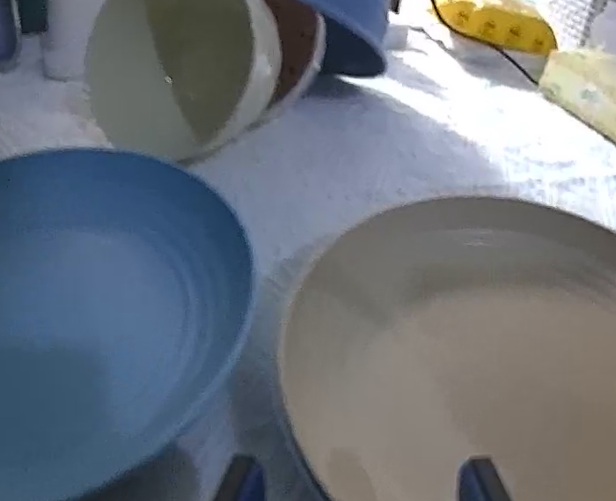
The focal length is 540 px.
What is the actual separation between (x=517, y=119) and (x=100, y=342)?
36.1 cm

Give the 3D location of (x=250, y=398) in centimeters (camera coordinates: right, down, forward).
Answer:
(-2.1, 5.1, 18.3)

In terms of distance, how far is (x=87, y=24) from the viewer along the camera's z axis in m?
0.407

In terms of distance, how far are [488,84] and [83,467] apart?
454mm

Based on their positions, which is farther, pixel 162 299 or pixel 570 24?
pixel 570 24

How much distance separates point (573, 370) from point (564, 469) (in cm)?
4.8

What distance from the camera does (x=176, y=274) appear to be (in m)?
0.221

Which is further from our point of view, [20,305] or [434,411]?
[20,305]

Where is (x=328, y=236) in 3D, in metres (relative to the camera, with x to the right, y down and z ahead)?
(0.010, -0.007, 0.260)

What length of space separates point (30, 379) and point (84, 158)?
12.1 centimetres

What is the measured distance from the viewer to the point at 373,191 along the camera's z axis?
0.972 ft

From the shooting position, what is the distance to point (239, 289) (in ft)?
0.645

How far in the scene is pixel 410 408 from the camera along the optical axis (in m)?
0.179

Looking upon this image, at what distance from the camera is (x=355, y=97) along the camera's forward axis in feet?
1.309

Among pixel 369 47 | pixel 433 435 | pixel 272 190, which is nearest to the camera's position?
pixel 433 435

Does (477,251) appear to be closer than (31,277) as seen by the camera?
No

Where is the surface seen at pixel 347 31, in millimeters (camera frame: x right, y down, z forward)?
(23, -148, 341)

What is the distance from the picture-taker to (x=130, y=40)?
30.8cm

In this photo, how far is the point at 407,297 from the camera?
21.7 cm

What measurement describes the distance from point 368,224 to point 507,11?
1.321 ft

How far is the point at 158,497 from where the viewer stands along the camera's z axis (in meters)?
0.150

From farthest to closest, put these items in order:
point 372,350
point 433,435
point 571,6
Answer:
1. point 571,6
2. point 372,350
3. point 433,435

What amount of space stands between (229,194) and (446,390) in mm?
153
